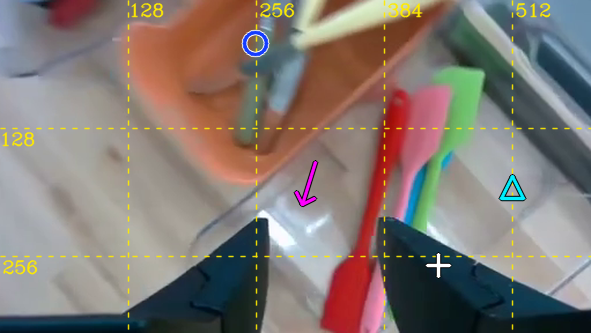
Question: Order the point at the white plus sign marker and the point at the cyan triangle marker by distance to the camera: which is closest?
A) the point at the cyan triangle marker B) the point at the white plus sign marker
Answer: B

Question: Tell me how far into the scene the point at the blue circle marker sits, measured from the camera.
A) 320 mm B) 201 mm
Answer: A

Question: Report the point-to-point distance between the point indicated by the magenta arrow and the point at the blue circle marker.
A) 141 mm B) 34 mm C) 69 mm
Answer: A

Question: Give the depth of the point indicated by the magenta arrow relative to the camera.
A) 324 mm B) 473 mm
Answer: A

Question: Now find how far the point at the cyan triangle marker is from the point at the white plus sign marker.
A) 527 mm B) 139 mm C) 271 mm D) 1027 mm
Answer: C

